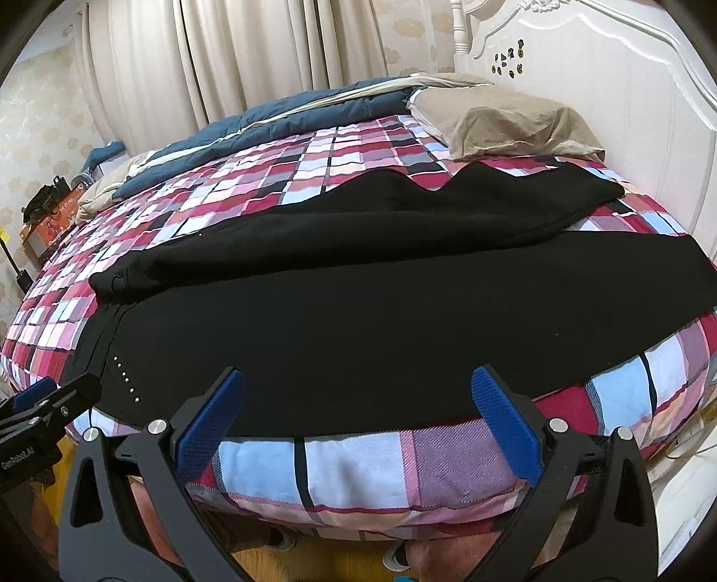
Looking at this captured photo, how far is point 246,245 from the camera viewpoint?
0.252 meters

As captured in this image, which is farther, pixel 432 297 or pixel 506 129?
pixel 506 129

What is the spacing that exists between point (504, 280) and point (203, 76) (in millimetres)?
1879

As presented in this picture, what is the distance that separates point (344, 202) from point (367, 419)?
22.4cm

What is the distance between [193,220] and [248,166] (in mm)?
267

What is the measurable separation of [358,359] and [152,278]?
27.5 cm

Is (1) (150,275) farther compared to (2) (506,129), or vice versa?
(2) (506,129)

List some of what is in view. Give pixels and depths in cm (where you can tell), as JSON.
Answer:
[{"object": "white headboard", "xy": [605, 67]}, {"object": "beige pillow", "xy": [502, 121], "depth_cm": 40.0}]

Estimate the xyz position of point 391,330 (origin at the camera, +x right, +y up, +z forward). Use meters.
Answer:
(0.023, -0.029, 0.193)

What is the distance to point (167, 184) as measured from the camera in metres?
0.725

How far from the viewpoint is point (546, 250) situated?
0.717ft

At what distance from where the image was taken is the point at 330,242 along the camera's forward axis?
24.5cm

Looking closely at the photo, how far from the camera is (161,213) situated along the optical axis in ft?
1.675

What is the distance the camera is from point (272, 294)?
0.236 m

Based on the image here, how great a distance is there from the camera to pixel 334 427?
6.14 inches

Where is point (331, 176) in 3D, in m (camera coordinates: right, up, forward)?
(-0.048, 0.205, 0.466)

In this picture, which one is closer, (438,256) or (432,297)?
(432,297)

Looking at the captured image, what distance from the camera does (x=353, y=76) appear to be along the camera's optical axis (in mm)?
1247
